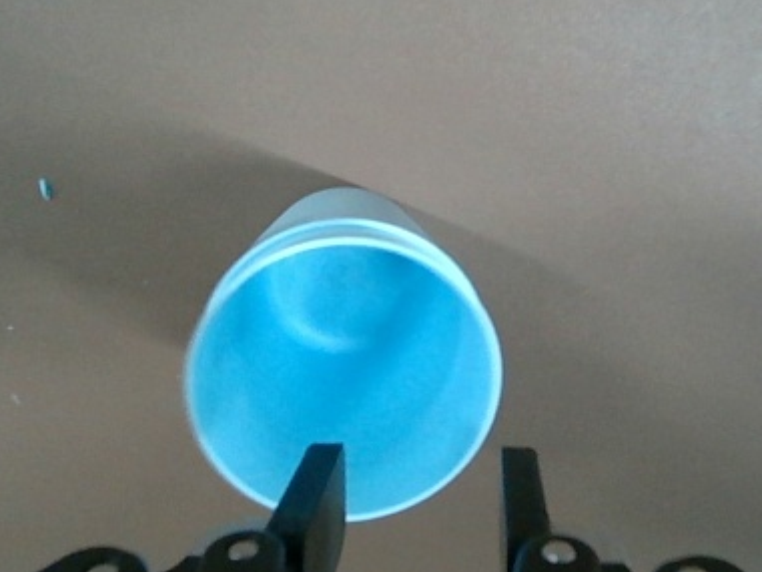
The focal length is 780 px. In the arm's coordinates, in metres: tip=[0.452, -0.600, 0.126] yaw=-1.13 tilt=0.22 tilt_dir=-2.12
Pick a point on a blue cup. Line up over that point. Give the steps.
Blue cup: at (345, 336)
Spot straight below the gripper: (400, 314)
Gap right in the image ~ -0.020 m
Gap up in the image ~ -0.010 m
Image right, in the arm's axes = (cos(yaw), sin(yaw)) = (cos(-1.13), sin(-1.13)) = (0.427, -0.904)
Image up, in the arm's axes = (-sin(yaw), cos(yaw)) = (0.904, 0.427)
Move = gap right * image right + gap up * image up = -0.020 * (0.427, -0.904) + (-0.010) * (0.904, 0.427) = (-0.018, 0.014) m
New position = tip + move = (0.452, -0.600) + (-0.018, 0.014) = (0.434, -0.586) m
Length of the move = sqrt((-0.018)**2 + 0.014**2) = 0.023 m
Lined up before moving (within 0.02 m)? 0.023 >= 0.02, so no
